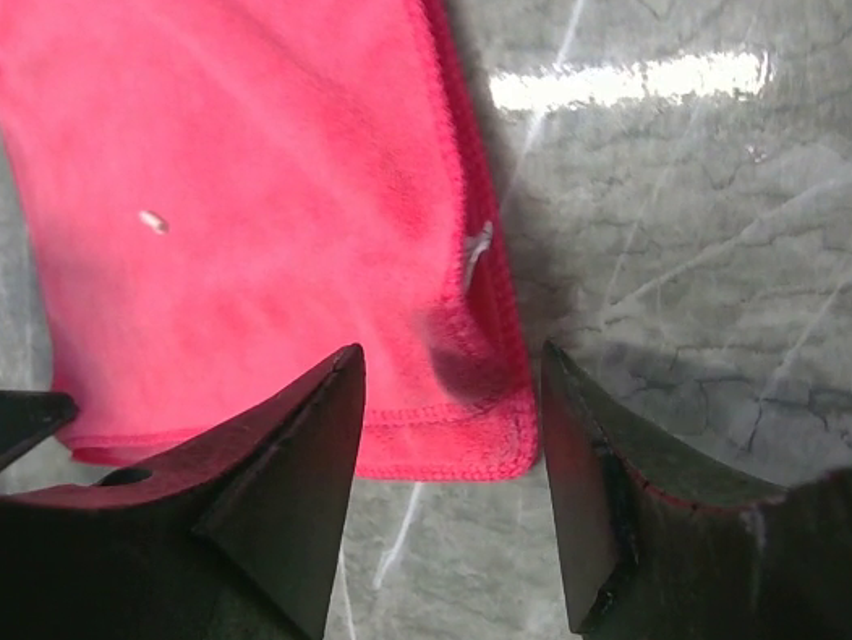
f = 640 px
Q: How far forward along the approach axis does the red towel @ [224, 78] sit relative to the gripper's fingertips? Answer in a sentence.
A: In the pointing direction, the distance still to close between the jaws and the red towel @ [224, 78] is 106 millimeters.
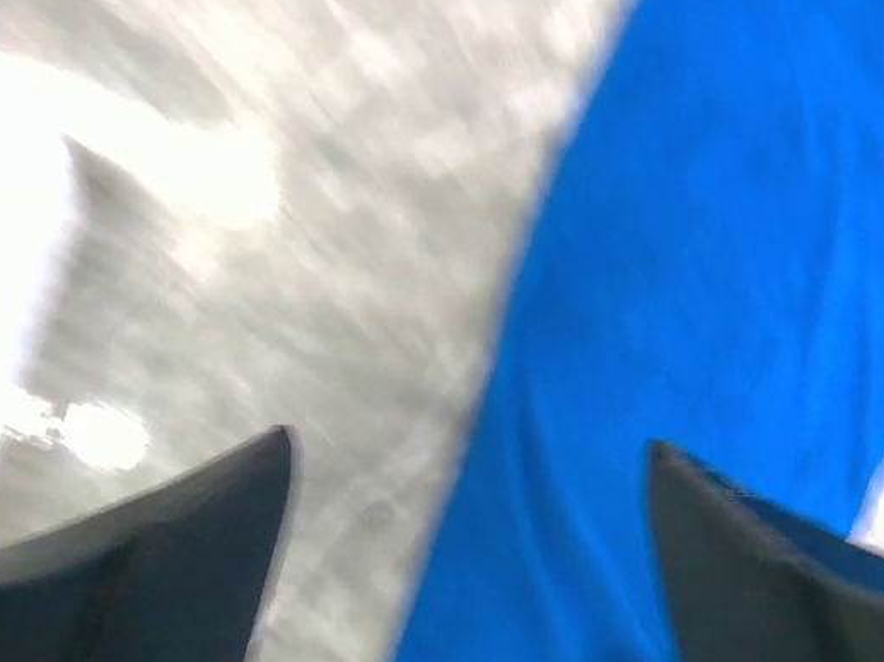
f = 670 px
Q: How far forward along the approach axis does the blue towel @ [787, 183] sit relative to the gripper's fingertips? Answer in a sentence.
A: In the pointing direction, the distance still to close between the jaws and the blue towel @ [787, 183] is 232 millimeters.
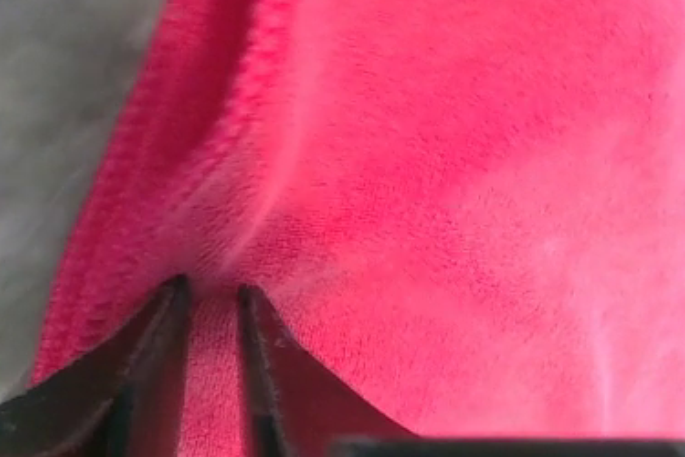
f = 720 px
Q: How far forward along the approach axis does the red towel @ [514, 172] sit relative to the gripper's fingertips? Answer in a sentence.
A: In the pointing direction, the distance still to close between the jaws and the red towel @ [514, 172] is 34 millimeters.
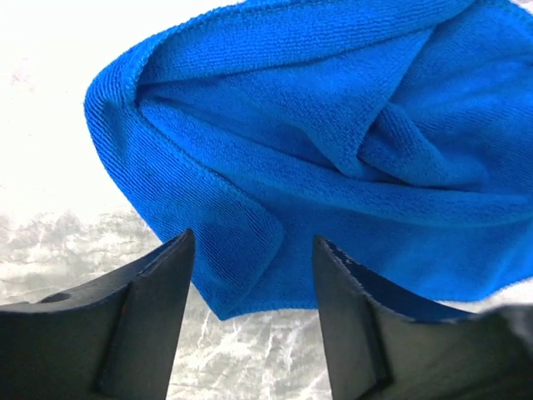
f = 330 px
Q: How far forward along the approach axis does the blue towel @ [263, 125] sit relative to the gripper's fingertips? Answer in a sentence.
A: In the pointing direction, the distance still to close between the jaws and the blue towel @ [263, 125] is 38 millimeters.
